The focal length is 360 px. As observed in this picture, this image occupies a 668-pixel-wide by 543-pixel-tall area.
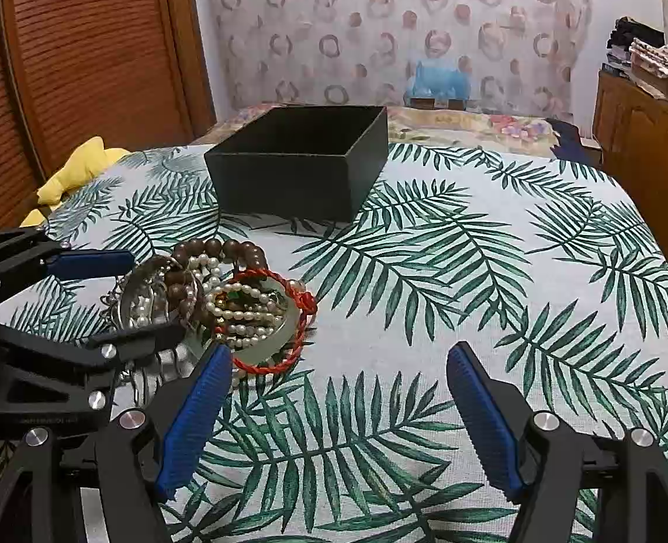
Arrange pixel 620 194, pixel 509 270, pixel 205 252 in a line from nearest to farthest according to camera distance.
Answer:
pixel 509 270, pixel 205 252, pixel 620 194

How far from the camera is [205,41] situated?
77.81 inches

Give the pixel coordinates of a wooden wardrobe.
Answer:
(48, 37)

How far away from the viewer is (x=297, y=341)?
19.2 centimetres

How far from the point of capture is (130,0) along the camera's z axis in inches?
33.80

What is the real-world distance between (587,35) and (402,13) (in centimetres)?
110.8

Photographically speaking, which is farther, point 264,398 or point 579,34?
point 579,34

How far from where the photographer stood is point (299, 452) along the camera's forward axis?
5.81 inches

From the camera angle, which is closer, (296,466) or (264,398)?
(296,466)

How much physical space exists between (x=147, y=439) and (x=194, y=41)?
2.54 meters

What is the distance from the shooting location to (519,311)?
0.625 ft

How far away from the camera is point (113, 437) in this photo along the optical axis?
6.5 cm

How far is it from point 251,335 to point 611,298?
0.743ft

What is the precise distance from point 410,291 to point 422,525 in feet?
0.44

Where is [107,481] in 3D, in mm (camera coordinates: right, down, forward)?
(-46, 43, 53)

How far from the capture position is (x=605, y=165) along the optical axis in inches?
61.26

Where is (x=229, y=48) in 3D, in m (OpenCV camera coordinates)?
(-0.702, -1.468, 1.982)

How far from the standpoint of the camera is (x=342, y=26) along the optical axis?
1750 mm

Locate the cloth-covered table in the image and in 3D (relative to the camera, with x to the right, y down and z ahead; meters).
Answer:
(515,271), at (0.120, 0.001, 0.216)
